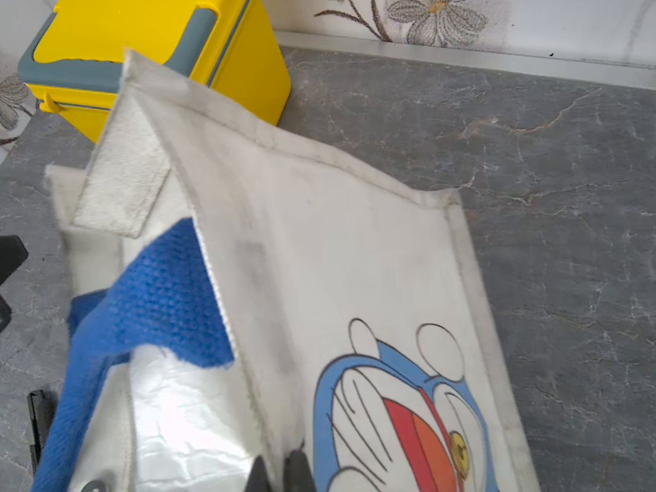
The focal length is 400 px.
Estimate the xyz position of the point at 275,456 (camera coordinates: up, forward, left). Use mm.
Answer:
(-44, 89, 12)

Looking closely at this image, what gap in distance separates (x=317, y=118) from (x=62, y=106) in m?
0.261

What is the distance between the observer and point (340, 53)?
469 mm

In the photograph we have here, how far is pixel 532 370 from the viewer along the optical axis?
0.314 meters

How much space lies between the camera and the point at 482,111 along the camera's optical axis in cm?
40.1

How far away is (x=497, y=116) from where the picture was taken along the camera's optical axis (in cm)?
39.5

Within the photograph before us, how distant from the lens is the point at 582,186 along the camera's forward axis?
356 millimetres

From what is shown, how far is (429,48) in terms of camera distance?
44.9 cm

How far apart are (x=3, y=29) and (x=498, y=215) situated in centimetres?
74.4

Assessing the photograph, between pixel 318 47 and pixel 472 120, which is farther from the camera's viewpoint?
pixel 318 47

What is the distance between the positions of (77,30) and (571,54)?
1.529 ft

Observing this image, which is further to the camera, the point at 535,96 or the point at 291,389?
the point at 535,96

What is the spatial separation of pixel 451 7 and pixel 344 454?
0.424 metres

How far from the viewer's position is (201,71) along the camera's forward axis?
12.20 inches

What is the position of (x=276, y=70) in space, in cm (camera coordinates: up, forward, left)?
(17.1, 42.0, 5.6)

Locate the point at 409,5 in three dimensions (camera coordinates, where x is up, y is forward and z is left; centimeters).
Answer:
(23.2, 43.6, -8.0)

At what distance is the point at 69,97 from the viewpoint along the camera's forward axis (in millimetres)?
345

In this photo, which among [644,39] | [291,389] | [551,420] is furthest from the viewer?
[644,39]

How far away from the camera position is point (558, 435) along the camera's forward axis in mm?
296

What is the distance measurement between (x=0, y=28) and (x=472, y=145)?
2.311ft

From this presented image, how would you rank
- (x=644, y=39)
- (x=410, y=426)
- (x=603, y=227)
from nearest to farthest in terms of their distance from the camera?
(x=410, y=426) → (x=603, y=227) → (x=644, y=39)

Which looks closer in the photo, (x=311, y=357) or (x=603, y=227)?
(x=311, y=357)

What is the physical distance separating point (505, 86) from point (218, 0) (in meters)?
0.270
